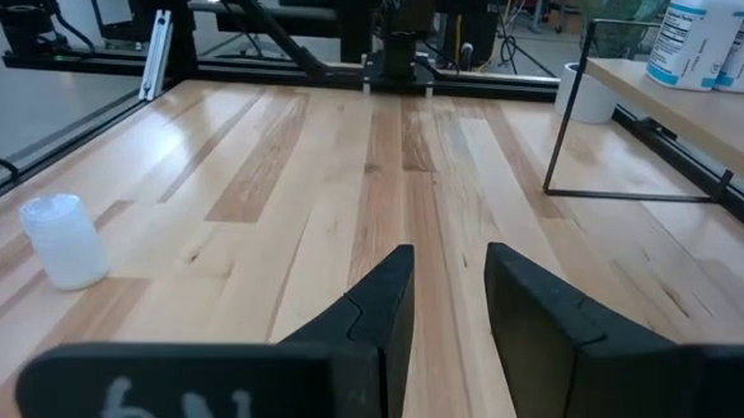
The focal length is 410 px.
- What distance along the pointing axis separates the jaws from the small bottle seen at (707, 9)?
- 21.0 cm.
- how far left right up down to get on the small bottle seen at (707, 9)
- Right: 19.1 cm, up: 7.7 cm.
